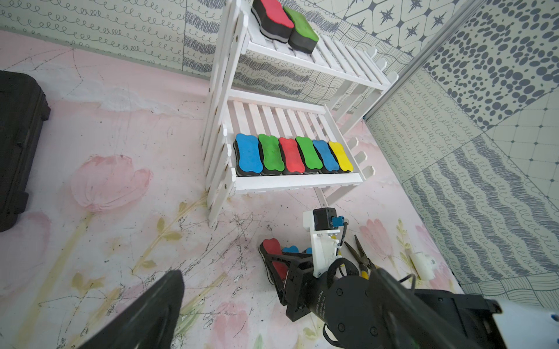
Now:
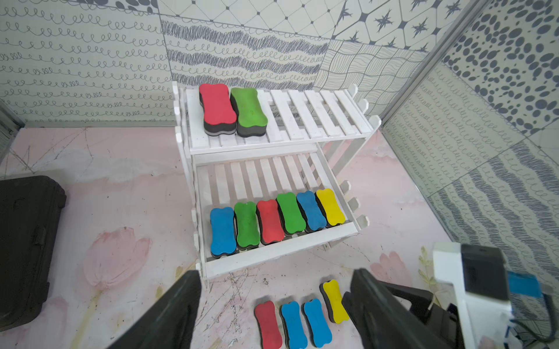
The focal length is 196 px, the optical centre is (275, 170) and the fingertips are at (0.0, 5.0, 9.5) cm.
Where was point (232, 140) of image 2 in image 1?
[285, 48]
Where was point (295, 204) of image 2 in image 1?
[312, 146]
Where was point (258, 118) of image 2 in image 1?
[311, 33]
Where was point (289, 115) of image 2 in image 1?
[327, 51]
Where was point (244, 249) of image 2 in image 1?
[268, 173]
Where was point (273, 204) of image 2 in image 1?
[293, 143]
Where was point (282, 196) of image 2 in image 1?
[300, 138]
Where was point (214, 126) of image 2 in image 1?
[274, 25]
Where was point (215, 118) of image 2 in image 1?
[276, 18]
